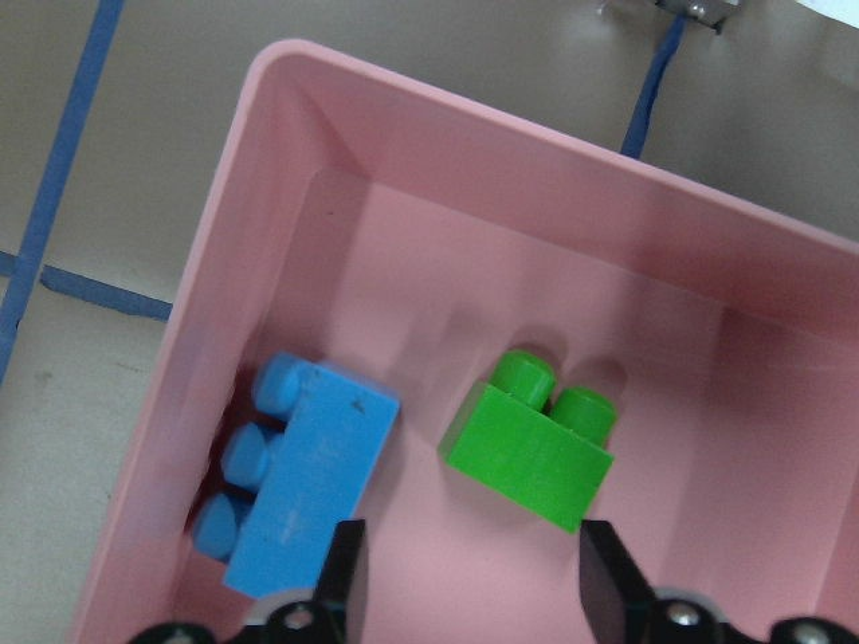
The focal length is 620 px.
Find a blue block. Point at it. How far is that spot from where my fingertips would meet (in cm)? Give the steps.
Where the fingertips would meet: at (481, 547), depth ≈ 16.0 cm
Blue block: at (309, 472), depth ≈ 25.7 cm
Forward = object depth - fingertip depth = 25.7 - 16.0 = 9.7 cm
Right of the fingertips ≈ -6.3 cm
Down from the fingertips ≈ 0.4 cm
Total distance = √(forward² + right² + down²) = √(9.7² + (-6.3)² + 0.4²) = 11.6 cm
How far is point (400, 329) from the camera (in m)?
0.292
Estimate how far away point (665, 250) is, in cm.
26.0
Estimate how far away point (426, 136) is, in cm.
22.0
